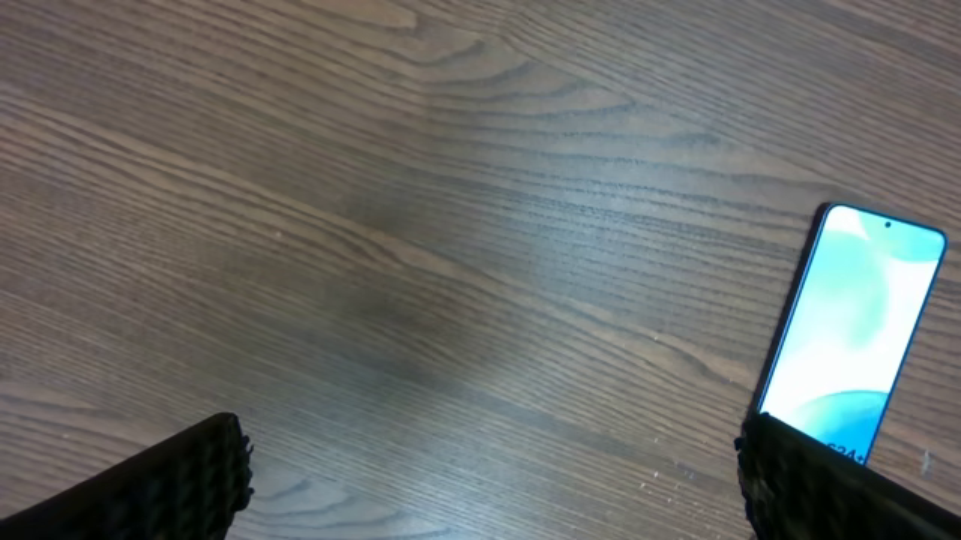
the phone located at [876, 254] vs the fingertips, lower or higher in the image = higher
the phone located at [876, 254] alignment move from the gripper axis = 23.1 centimeters to the right, 4.3 centimeters down
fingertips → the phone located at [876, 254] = 30.1 centimeters
